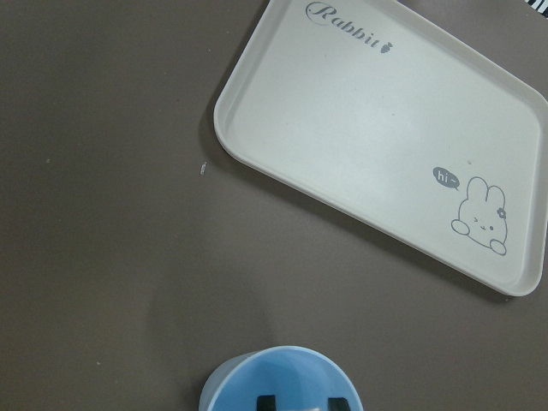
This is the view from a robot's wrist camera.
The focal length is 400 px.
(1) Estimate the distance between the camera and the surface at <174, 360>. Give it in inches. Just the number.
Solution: 9.6
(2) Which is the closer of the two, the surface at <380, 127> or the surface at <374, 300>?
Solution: surface at <374, 300>
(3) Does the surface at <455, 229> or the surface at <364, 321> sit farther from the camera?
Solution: surface at <455, 229>
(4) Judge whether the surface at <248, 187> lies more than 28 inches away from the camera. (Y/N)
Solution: N.
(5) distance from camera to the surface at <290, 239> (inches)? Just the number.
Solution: 11.4
